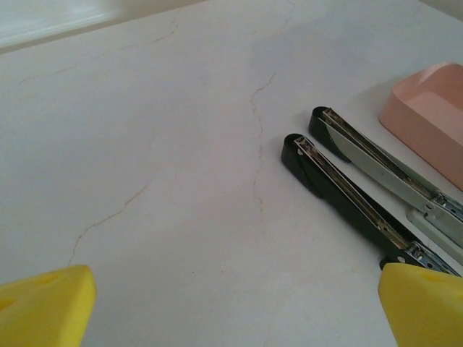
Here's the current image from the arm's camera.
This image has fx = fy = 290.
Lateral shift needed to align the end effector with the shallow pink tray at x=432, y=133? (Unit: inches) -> right: 7.9 inches
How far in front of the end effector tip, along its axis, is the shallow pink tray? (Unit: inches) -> 8.1 inches
